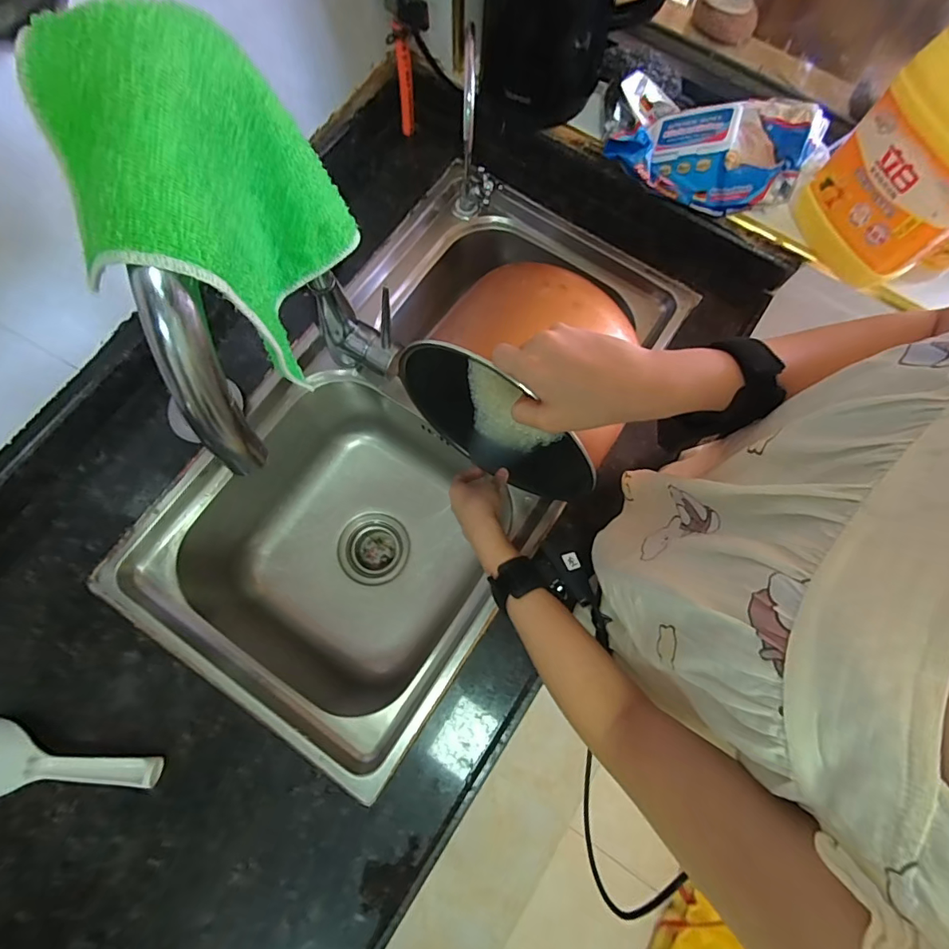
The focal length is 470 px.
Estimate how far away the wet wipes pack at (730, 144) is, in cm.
57.0
